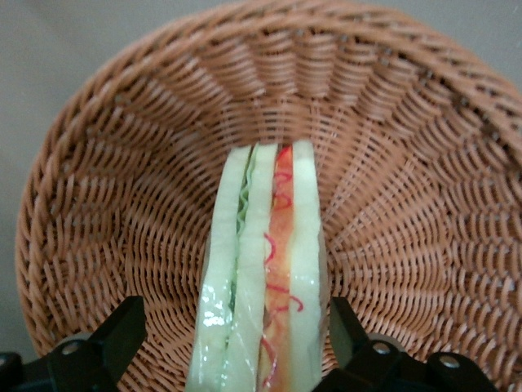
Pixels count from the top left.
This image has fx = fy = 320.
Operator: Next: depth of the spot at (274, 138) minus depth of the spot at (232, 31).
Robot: 46mm
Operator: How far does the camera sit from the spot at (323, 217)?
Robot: 195mm
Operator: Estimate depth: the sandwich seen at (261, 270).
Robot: 133mm
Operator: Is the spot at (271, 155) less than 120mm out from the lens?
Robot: no
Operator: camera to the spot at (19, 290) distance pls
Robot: 176mm
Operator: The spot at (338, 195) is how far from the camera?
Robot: 192mm
